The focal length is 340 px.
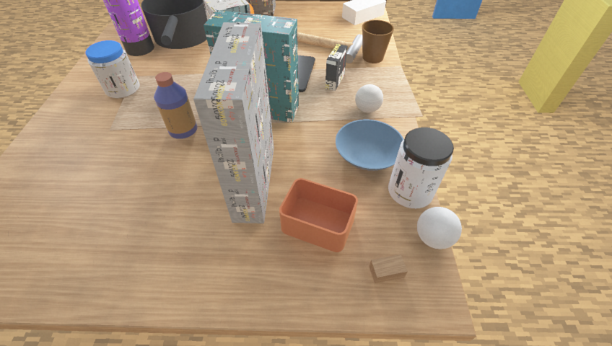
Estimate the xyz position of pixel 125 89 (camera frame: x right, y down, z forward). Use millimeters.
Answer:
(-421, -196, 795)

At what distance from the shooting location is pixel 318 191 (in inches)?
23.11

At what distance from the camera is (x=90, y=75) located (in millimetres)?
875

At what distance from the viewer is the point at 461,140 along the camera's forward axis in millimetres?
1908

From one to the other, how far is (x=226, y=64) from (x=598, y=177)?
6.767ft

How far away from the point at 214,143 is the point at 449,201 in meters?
1.456

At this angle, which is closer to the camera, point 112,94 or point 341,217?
point 341,217

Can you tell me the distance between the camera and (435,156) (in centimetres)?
51.7

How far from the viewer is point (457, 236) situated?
0.520 m

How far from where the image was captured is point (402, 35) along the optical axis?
2655 mm

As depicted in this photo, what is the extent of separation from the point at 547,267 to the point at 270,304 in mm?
1419

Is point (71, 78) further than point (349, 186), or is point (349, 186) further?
point (71, 78)

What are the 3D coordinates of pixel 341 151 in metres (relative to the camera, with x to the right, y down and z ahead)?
(0.069, -0.042, 0.670)

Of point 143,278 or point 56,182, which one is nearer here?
point 143,278

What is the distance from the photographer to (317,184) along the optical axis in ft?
1.887

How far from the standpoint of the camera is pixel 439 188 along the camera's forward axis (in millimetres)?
1692

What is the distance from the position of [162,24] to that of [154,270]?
0.673 m
